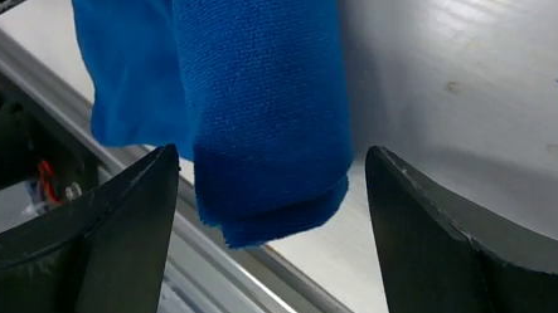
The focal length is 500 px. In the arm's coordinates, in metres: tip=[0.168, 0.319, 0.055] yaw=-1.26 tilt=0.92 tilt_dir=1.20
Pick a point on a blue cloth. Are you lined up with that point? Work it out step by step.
Blue cloth: at (208, 18)
Where the gripper would land if lowered vertically: (271, 157)
Error right in the image ≈ -0.024 m
Error up in the image ≈ 0.039 m
Image right, in the arm's axes = (cos(yaw), sin(yaw)) = (cos(-1.26), sin(-1.26)) = (0.306, -0.952)
Image up, in the arm's axes = (-sin(yaw), cos(yaw)) = (0.952, 0.306)
Move = error right × image right + error up × image up = -0.024 × (0.306, -0.952) + 0.039 × (0.952, 0.306) = (0.030, 0.035) m
Goal = tip + move = (0.168, 0.319) + (0.030, 0.035) = (0.198, 0.354) m
Length of the move = √(0.030² + 0.035²) = 0.046 m
Lined up (within 0.02 m)? 0.046 ≥ 0.02, so no
